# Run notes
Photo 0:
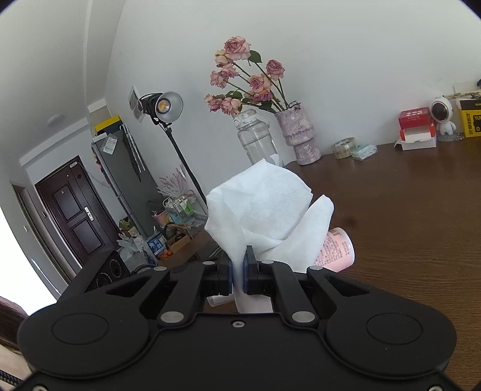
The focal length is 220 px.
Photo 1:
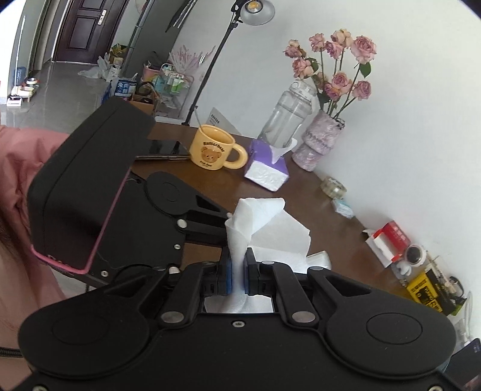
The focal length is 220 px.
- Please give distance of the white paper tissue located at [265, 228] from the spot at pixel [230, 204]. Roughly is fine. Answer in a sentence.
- It comes to 12 inches.
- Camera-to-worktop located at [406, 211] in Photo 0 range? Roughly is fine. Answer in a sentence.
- That's 13 inches.
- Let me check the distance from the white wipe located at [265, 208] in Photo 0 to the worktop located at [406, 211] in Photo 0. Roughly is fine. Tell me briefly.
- Roughly 13 inches in a straight line.
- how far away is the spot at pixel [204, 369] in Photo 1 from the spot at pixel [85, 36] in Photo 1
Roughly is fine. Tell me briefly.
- Looks like 179 inches.
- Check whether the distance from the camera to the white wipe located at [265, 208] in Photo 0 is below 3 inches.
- No.
